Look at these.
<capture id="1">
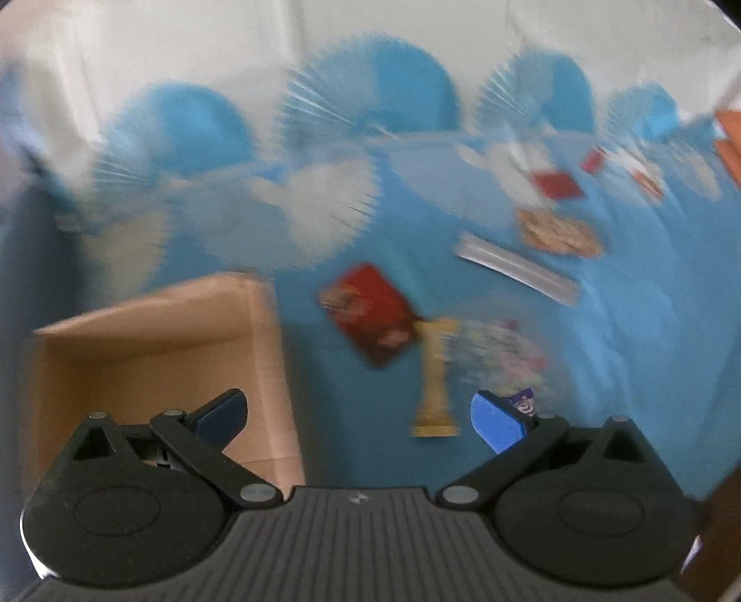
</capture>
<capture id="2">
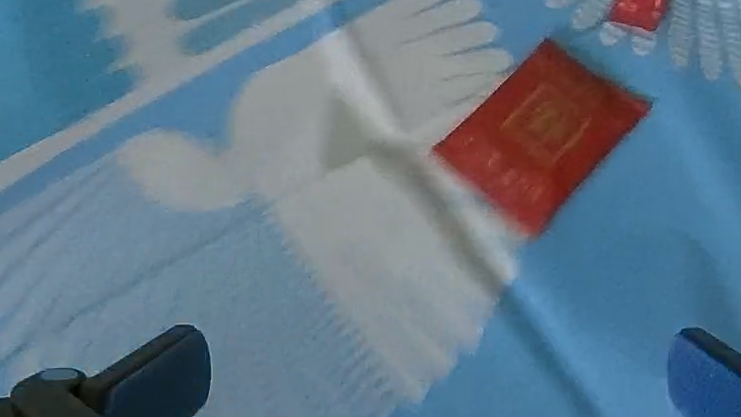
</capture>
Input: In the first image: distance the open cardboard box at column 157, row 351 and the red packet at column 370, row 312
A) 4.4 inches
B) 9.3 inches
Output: B
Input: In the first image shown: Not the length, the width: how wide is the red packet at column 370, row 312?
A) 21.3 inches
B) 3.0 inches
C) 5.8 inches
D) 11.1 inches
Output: B
